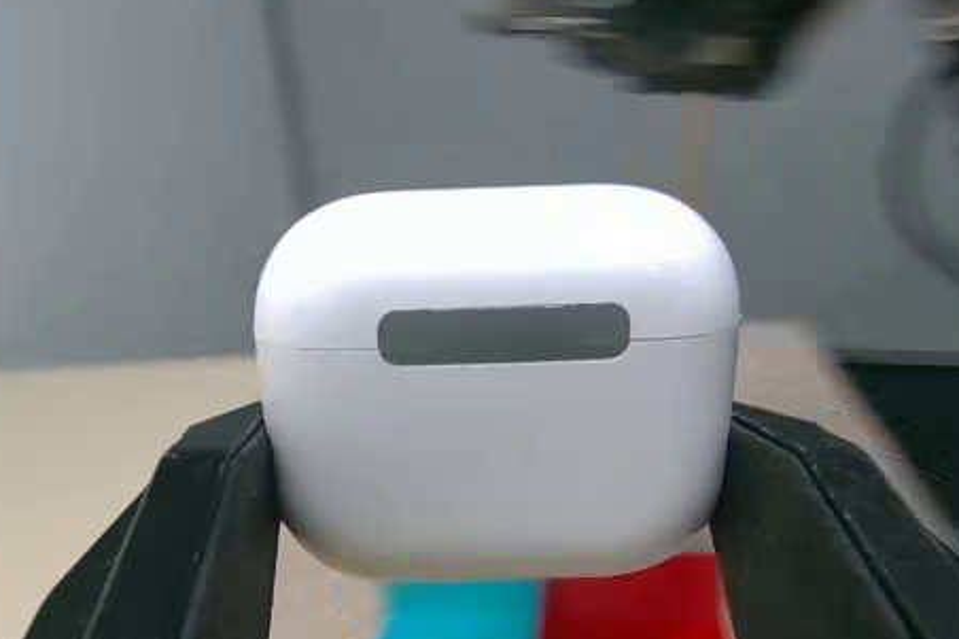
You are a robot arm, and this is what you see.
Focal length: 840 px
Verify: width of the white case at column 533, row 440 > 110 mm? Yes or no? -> no
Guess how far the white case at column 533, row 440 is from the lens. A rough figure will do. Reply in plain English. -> The white case at column 533, row 440 has a depth from the camera of 86 mm.
